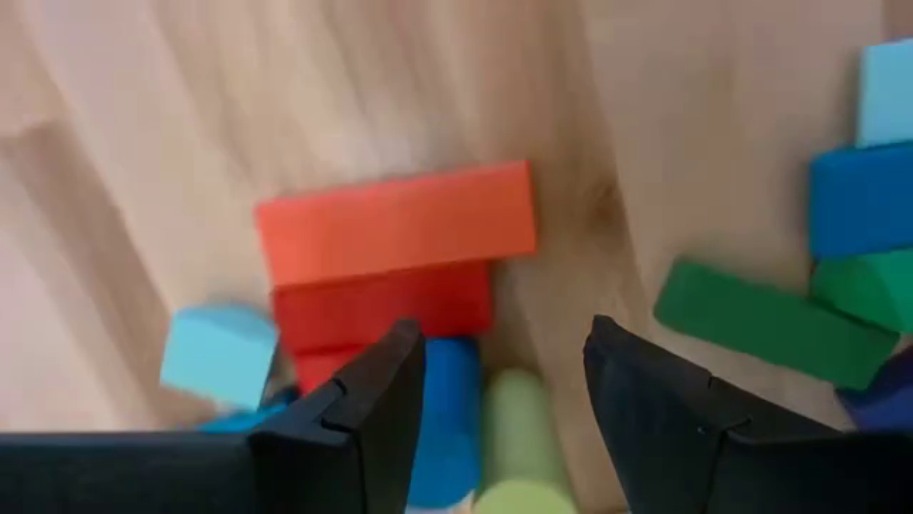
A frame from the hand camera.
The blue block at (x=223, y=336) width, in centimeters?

The blue block at (x=223, y=336): about 3.7 centimeters.

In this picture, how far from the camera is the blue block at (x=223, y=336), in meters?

Estimated at 0.158 meters.

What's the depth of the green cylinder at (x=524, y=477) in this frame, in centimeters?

Somewhere near 11.9 centimeters.

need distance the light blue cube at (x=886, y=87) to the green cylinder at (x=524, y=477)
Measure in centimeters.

That's roughly 15.1 centimeters.

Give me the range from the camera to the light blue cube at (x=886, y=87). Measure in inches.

Close to 5.2 inches.

